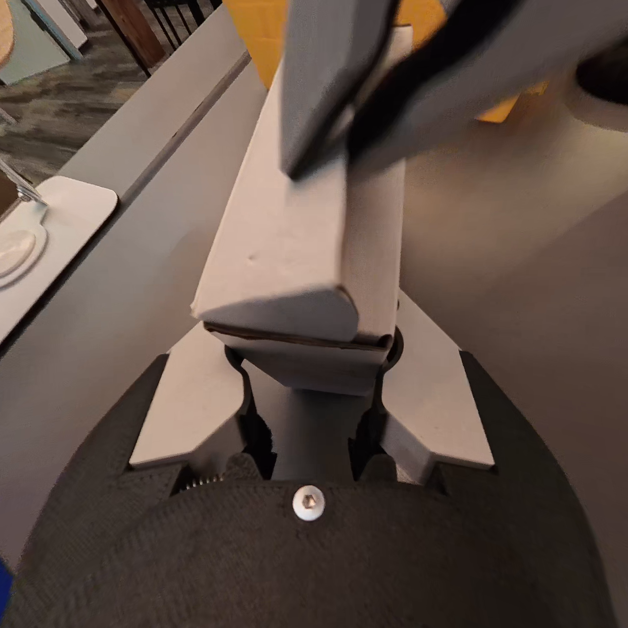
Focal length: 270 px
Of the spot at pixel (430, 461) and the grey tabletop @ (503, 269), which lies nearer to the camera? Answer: The spot at pixel (430, 461).
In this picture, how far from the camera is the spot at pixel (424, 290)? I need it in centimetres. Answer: About 18.0 cm.
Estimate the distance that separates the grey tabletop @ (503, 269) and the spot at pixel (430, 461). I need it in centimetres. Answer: About 15.8 cm.
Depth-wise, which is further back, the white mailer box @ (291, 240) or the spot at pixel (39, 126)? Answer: The spot at pixel (39, 126).
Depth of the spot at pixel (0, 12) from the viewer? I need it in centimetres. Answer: About 20.1 cm.
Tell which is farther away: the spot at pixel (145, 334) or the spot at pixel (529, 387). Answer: The spot at pixel (145, 334).
